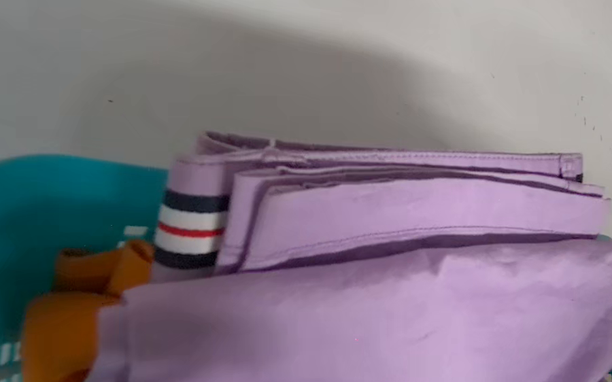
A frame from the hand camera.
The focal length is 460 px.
Depth-wise, of point column 337, row 48 and point column 586, row 316, the nearer is point column 586, row 316.
Depth-wise, of point column 74, row 302 and point column 375, row 23, the nearer is point column 74, row 302.
Depth-wise, of point column 235, row 312 and point column 415, row 334, the nearer is point column 235, row 312.
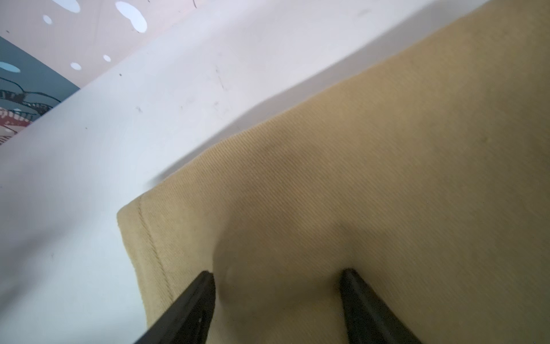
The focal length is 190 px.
Depth-wise, of point column 289, row 330 and point column 354, row 27, the nearer is point column 289, row 330.
Depth-wise, of point column 422, row 195 and point column 215, row 12, the nearer is point column 422, row 195.
Depth-wise, of point column 440, row 166 and point column 357, row 30, the nearer is point column 440, row 166.
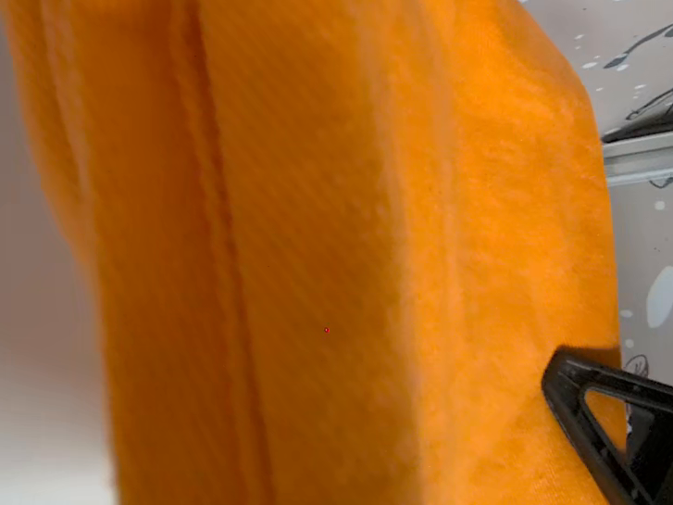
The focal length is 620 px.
Depth-wise, of point column 623, row 16 and point column 641, row 240, the nearer is point column 623, row 16.
Depth-wise, of point column 497, row 258 and point column 671, row 296, the nearer is point column 497, row 258.
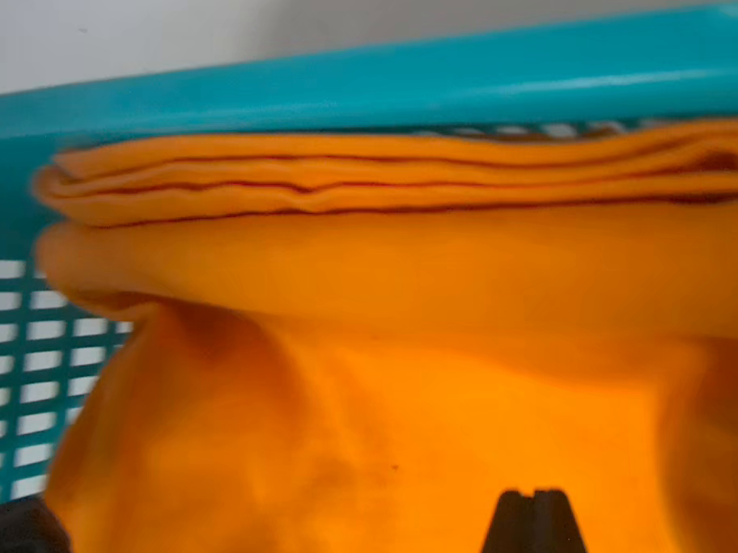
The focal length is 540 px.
Depth-wise, of point column 269, row 500 and point column 472, row 195, the nearer is point column 472, row 195.
Depth-wise, of point column 533, row 537 and point column 195, row 504, the nearer is point column 533, row 537.
